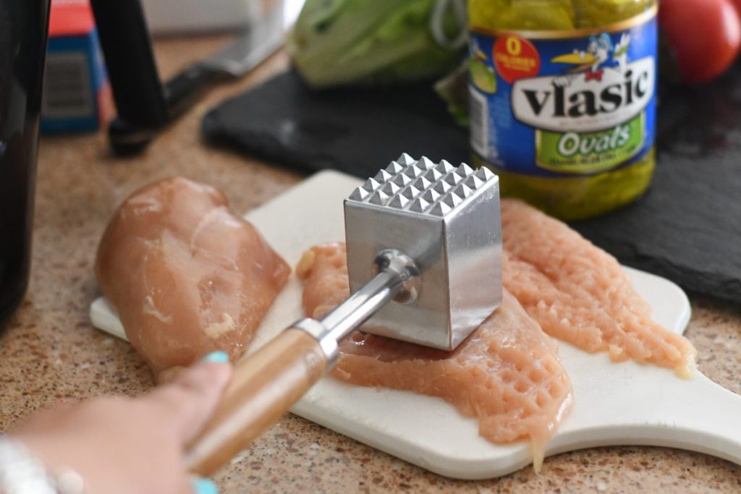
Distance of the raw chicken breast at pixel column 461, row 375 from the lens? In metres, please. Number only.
0.554

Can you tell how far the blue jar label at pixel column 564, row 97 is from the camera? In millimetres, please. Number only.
654

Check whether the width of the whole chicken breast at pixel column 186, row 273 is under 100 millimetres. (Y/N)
Y.

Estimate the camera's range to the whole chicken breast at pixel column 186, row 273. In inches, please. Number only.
23.7

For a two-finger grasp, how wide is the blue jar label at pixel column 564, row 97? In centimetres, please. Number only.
8.9

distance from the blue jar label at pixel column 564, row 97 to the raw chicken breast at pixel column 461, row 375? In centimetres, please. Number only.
16.5

